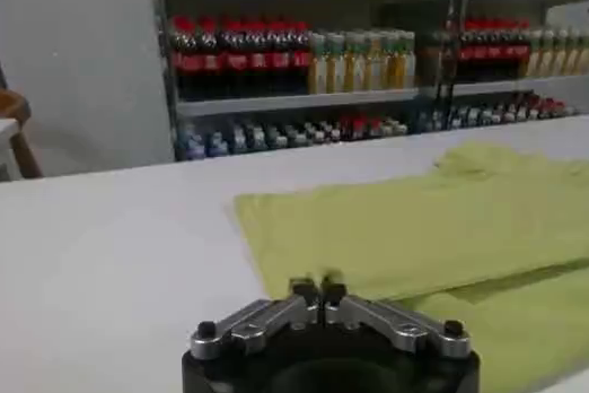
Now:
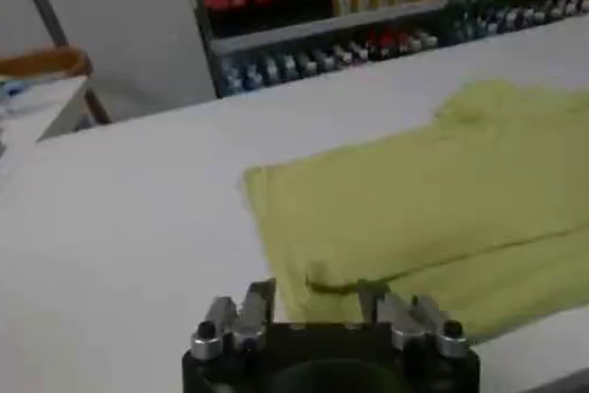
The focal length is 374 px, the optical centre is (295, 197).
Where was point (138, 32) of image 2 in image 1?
[94, 86]
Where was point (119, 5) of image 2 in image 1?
[76, 56]
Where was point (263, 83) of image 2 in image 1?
[228, 151]
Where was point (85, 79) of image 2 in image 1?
[13, 122]
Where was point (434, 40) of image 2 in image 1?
[405, 127]
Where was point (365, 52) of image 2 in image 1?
[337, 132]
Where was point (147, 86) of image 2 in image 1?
[94, 143]
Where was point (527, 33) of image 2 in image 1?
[527, 126]
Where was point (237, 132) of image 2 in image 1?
[214, 205]
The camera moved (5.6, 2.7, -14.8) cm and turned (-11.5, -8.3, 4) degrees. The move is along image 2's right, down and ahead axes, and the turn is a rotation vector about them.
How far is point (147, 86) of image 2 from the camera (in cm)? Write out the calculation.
In image 1: (94, 143)
Lens distortion: small
Without the rotation = (94, 143) rotated by (11.5, 8.3, -4) degrees = (146, 82)
Parallax in y = 82 - 86 = -4 px, too small to triangulate
Depth ≈ 184.4 cm
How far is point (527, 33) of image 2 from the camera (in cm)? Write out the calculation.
In image 1: (527, 126)
Lens distortion: small
Without the rotation = (527, 126) rotated by (11.5, 8.3, -4) degrees = (621, 9)
Parallax in x = 621 - 527 = 94 px
Pixels from centre = 621 - 295 = 326 px
Depth = (focal length · move right - pixels from centre · move ahead) / parallax = (374 · 5.6 - 326 · (-14.8)) / 94 = (2094.4 - (-4824.8)) / 94 = 6919.2 / 94 = 73.6 cm
